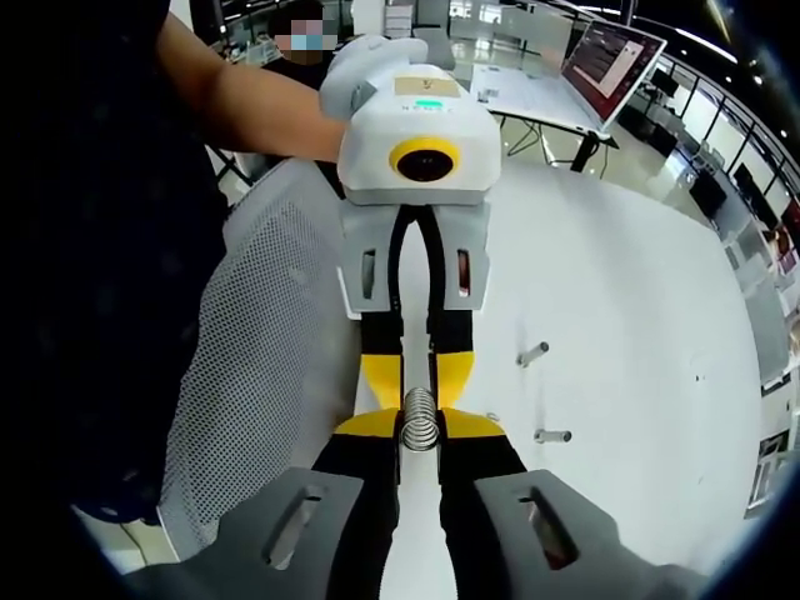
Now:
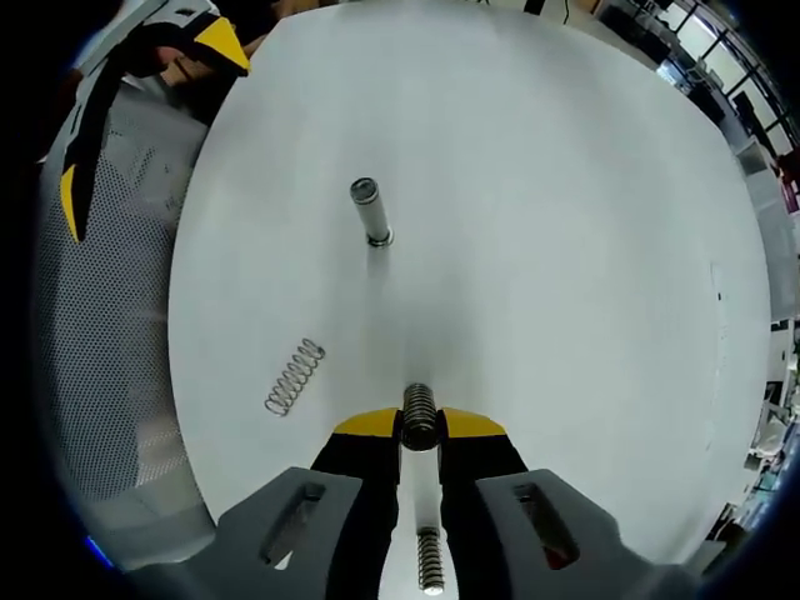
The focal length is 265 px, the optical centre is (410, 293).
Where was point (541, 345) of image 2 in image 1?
[590, 415]
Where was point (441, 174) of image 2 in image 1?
[548, 330]
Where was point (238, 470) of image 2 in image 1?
[411, 504]
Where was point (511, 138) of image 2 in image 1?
[579, 306]
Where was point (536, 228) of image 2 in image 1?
[588, 358]
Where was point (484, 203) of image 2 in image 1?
[567, 347]
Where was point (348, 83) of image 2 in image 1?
[490, 253]
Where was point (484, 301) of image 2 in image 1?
[566, 395]
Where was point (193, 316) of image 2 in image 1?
hidden
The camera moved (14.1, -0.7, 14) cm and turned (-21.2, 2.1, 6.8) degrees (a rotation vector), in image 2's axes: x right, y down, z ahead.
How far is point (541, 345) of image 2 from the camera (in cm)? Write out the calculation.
Match in image 1: (590, 415)
Lens distortion: too large to triangulate
Estimated depth: about 14.6 cm
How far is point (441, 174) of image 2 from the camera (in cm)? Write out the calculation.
Match in image 1: (548, 330)
Lens distortion: too large to triangulate
Estimated depth: about 16.1 cm
